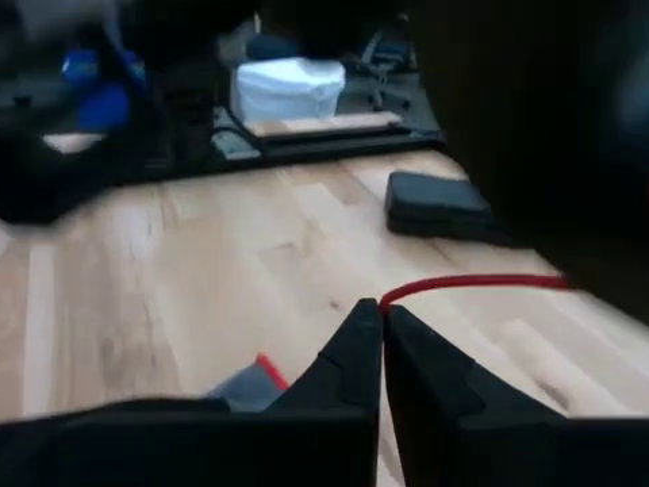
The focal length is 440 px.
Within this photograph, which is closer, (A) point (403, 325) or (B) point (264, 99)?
(A) point (403, 325)

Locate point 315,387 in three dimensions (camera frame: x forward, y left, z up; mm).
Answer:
(64, 1, -21)

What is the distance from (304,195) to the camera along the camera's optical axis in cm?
52.0

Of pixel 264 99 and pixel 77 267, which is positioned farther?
pixel 264 99

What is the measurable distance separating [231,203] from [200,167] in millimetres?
78

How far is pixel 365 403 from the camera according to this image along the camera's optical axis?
2.36 inches

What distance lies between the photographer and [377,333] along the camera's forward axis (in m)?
0.085

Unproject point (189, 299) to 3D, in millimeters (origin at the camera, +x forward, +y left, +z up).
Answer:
(354, 108, -45)

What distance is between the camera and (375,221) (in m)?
0.481

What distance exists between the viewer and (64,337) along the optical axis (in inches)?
12.28

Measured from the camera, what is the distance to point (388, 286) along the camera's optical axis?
387mm

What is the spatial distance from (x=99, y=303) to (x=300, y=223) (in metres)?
0.205

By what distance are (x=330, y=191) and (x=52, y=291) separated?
307mm

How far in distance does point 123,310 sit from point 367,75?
3.543 metres

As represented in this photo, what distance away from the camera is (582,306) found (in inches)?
14.99

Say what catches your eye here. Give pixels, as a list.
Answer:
- red cord [414, 290]

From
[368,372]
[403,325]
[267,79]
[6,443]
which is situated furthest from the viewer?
[267,79]

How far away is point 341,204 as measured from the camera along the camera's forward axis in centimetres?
50.8
